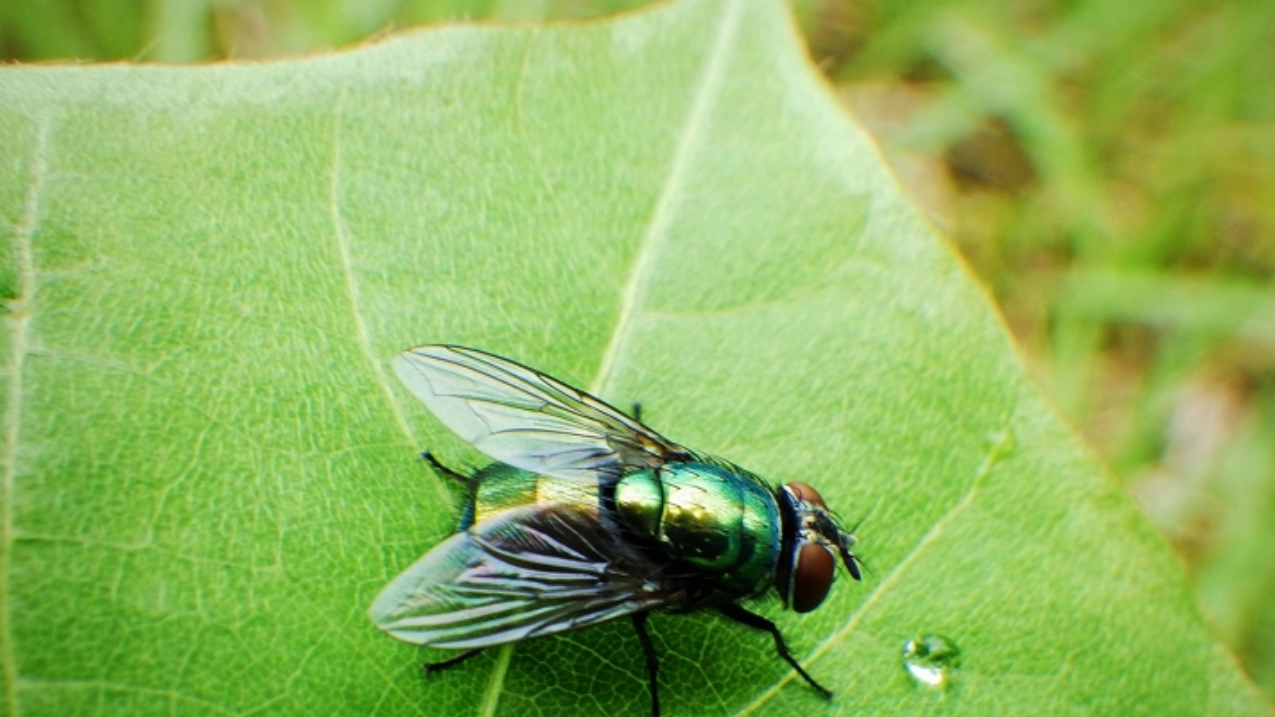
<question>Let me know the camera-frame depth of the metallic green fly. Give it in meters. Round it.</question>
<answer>0.03 m</answer>
